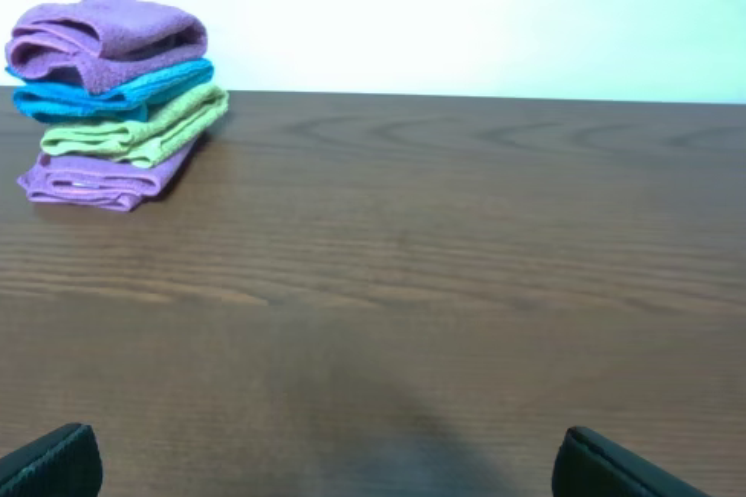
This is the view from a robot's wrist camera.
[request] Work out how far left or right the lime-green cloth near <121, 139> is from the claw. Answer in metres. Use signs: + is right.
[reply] -0.161
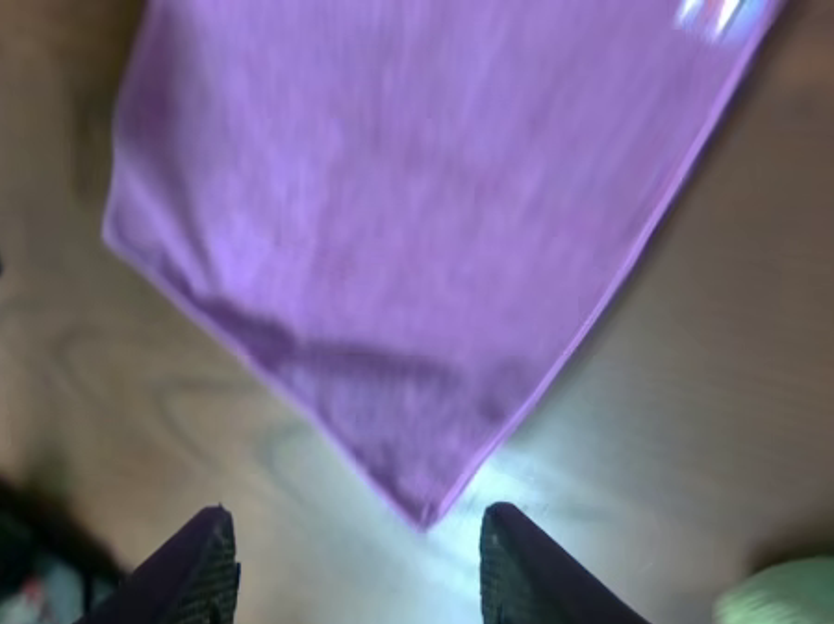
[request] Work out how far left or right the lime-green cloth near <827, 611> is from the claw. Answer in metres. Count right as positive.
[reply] 0.159
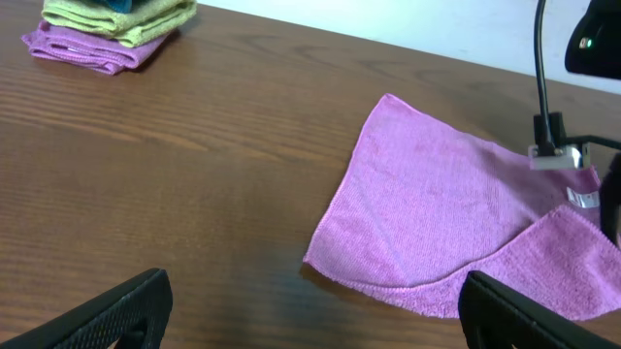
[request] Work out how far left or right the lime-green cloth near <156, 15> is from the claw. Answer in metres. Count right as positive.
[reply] -0.194
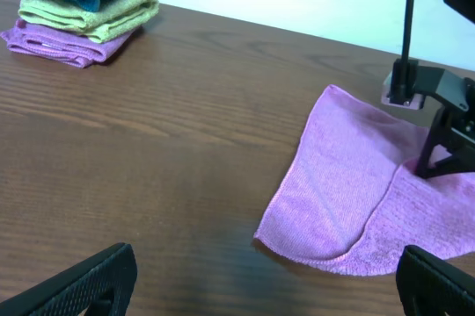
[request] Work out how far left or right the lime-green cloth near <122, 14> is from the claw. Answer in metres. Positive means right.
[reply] -0.194
